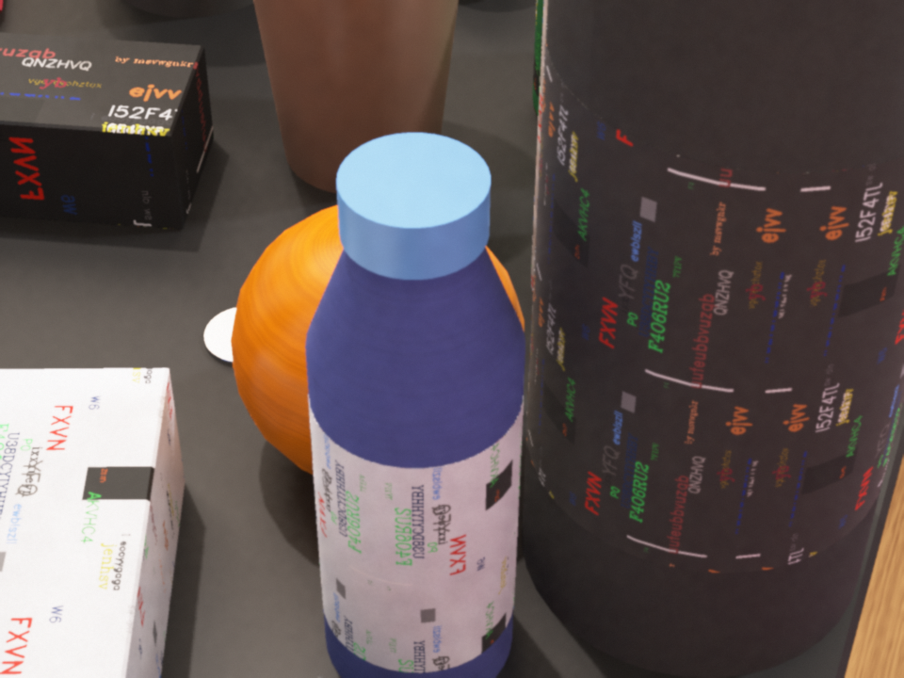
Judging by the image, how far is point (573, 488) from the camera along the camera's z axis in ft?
1.355

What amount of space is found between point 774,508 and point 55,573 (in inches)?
6.36

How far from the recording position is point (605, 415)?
389 millimetres

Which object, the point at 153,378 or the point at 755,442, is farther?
the point at 153,378

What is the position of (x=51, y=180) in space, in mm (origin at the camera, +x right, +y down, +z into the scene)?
(-123, -49, 550)

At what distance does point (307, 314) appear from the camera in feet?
1.430

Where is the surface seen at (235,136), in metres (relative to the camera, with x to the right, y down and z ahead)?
(-0.072, -0.068, 0.595)

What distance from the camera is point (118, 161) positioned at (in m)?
0.542

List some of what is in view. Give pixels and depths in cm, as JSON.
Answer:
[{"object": "bottle", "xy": [416, 419], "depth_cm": 36.0}]

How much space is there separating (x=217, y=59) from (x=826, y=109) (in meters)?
0.346

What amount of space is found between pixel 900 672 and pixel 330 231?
1.108m

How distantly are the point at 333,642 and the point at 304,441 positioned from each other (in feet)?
0.167

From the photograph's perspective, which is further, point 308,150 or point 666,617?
point 308,150

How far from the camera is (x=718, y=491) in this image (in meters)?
0.389

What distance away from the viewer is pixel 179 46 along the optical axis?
0.566 meters

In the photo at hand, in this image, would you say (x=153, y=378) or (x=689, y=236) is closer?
(x=689, y=236)

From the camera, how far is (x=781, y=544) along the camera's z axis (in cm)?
40.4

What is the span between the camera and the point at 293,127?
1.843 ft
